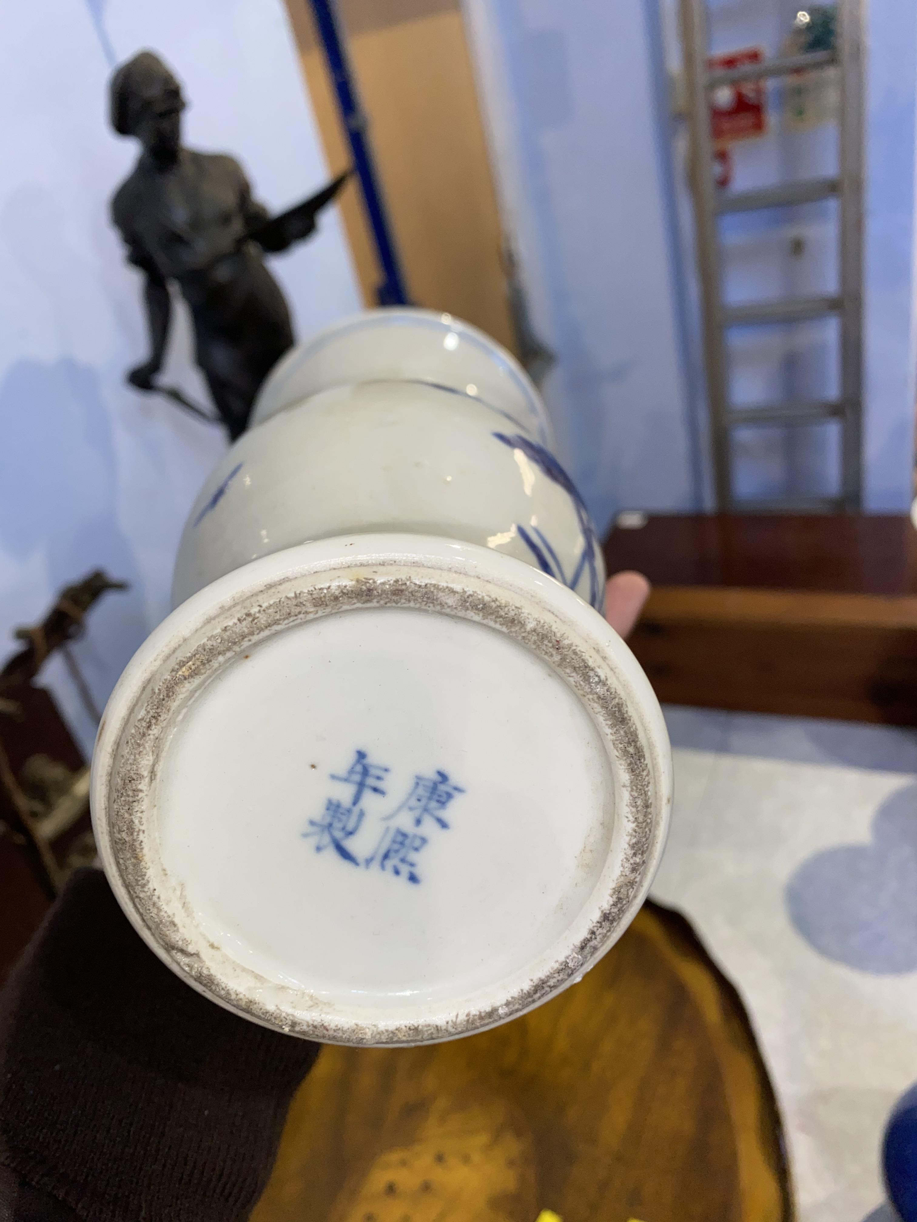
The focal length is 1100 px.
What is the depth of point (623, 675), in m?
1.32
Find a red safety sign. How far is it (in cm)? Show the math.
Position in the image: (737, 100)
Opposite edges: (733, 143), (741, 50)
Size in pixels = √((741 − 733)² + (143 − 50)²) = 93 px
Physical size ≈ 24.1 cm
Distance from the camera = focal length × physical size ÷ size in pixels = 1100 × 24.1 ÷ 93 = 285.1 cm
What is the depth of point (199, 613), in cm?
131.0
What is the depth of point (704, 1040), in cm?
161.1
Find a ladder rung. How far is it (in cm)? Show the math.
Position in the image: (772, 67)
Opposite edges: (704, 82), (836, 55)
Size in pixels = √((836 − 704)² + (82 − 55)²) = 135 px
Physical size ≈ 32.2 cm
Distance from the camera = focal length × physical size ÷ size in pixels = 1100 × 32.2 ÷ 135 = 262.4 cm
